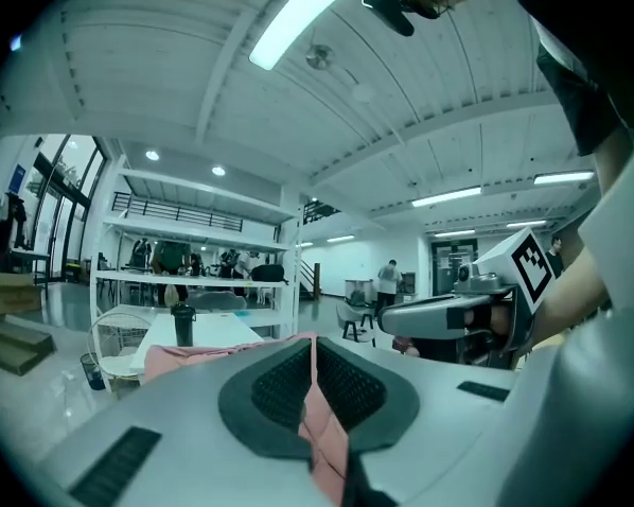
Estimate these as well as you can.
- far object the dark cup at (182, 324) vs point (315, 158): point (315, 158)
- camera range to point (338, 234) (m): 5.6
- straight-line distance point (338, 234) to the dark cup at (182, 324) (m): 5.3
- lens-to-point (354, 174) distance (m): 2.7
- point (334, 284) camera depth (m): 5.6
